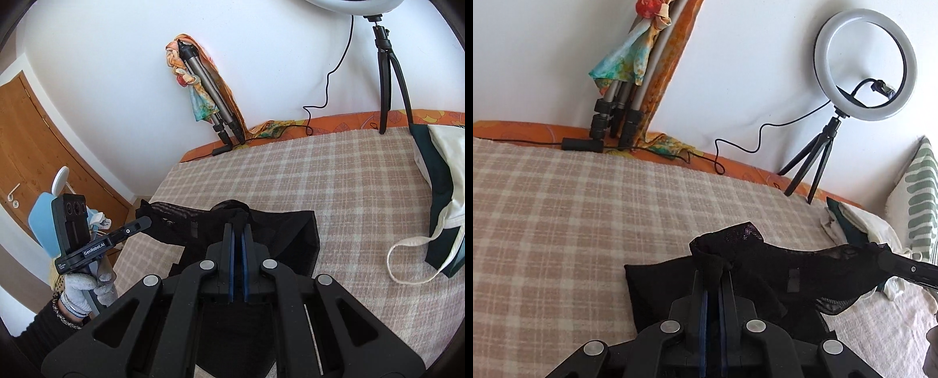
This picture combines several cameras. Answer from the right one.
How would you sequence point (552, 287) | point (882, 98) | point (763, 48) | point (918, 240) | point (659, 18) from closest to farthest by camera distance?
1. point (552, 287)
2. point (659, 18)
3. point (763, 48)
4. point (882, 98)
5. point (918, 240)

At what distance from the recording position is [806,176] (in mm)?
560

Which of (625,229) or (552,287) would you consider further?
(625,229)

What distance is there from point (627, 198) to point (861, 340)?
1.142 feet

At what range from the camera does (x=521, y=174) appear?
0.23m

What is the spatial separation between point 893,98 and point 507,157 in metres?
0.66

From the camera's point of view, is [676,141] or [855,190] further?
[855,190]

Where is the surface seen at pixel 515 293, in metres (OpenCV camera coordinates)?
(-0.147, 0.074, 0.134)

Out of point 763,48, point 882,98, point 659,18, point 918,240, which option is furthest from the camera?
point 918,240

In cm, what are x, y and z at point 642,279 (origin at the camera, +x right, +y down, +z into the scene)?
(-5.3, 7.5, 19.3)

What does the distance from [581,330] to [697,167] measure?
309 mm

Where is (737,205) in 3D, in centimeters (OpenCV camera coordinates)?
(4.7, 2.3, 36.0)

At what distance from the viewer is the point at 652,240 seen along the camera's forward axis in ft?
0.79

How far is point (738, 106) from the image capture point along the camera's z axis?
41.6 cm

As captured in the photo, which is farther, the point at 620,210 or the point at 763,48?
the point at 763,48

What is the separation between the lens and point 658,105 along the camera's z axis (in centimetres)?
33.3

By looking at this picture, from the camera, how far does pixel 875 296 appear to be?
1.050 ft

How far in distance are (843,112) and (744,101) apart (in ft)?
0.64

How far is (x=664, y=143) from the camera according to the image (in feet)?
1.29

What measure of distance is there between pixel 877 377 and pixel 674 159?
377mm

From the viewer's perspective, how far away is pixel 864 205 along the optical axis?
754mm

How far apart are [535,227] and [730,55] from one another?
1.155 ft

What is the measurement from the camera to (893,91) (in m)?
0.38
